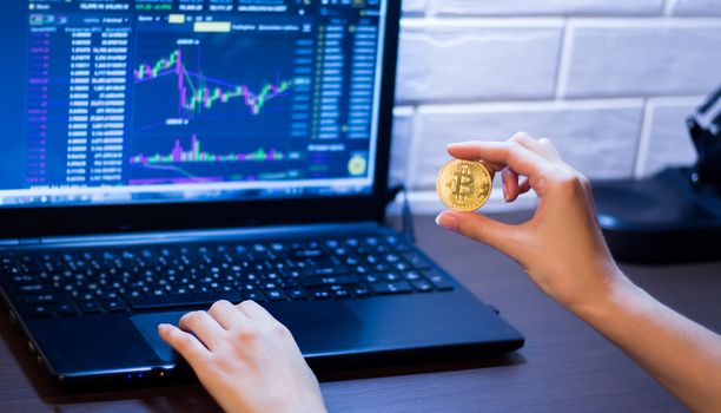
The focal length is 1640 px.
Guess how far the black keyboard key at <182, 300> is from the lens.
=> About 123 cm
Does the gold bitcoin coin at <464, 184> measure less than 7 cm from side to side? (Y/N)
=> Y
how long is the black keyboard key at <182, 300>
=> About 9 cm
